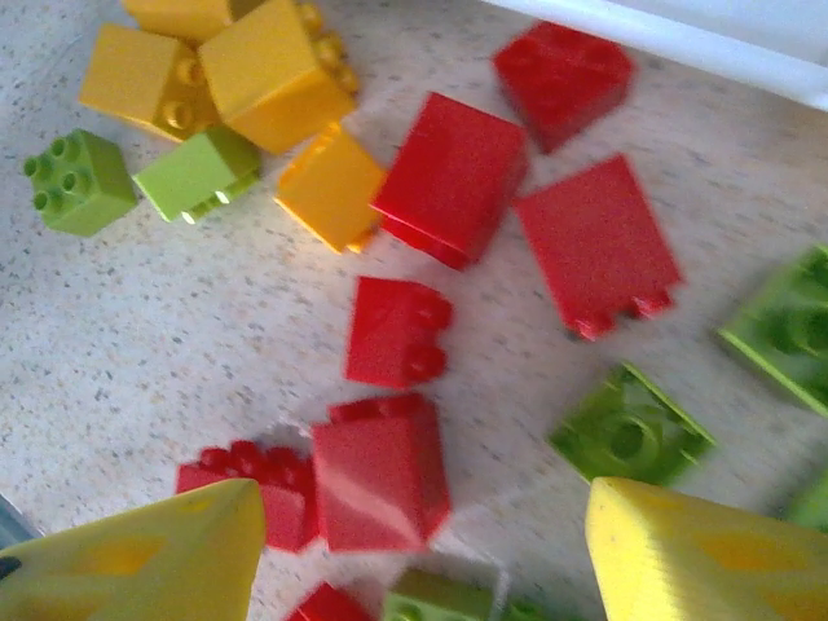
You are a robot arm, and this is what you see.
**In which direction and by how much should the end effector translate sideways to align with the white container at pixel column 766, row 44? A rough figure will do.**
3 inches to the right

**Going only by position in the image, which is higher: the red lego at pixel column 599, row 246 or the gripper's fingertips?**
the red lego at pixel column 599, row 246

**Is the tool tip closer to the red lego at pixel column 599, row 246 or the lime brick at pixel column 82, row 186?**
the red lego

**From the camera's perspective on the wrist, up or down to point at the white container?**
up

